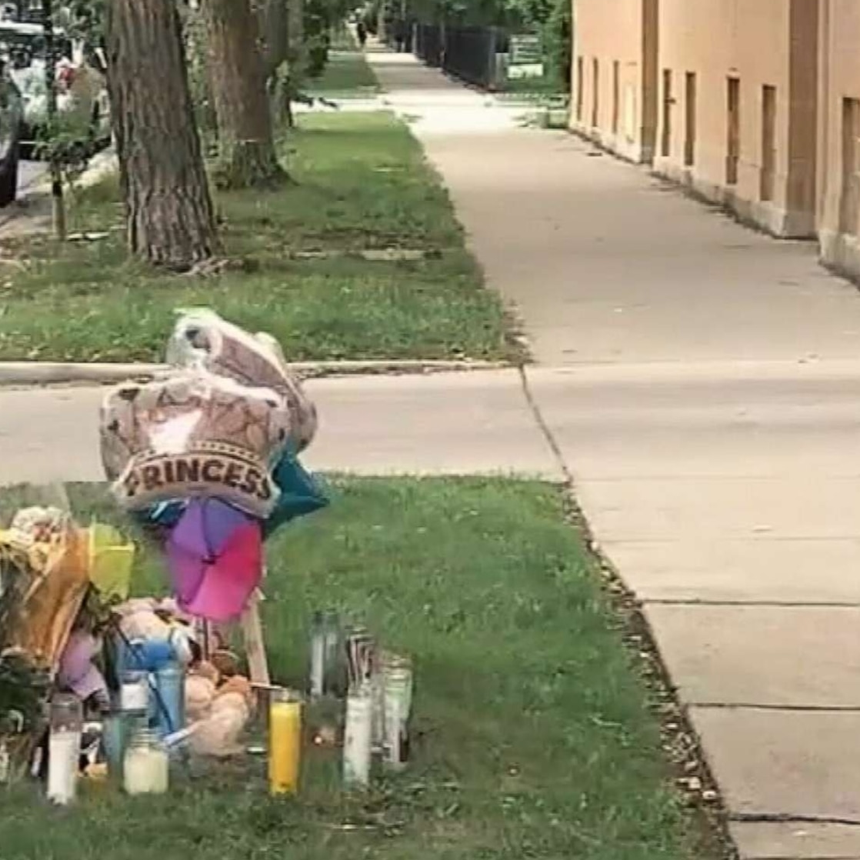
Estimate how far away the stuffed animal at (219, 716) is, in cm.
552.0
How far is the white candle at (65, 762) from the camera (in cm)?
518.0
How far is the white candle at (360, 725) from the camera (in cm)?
532.8
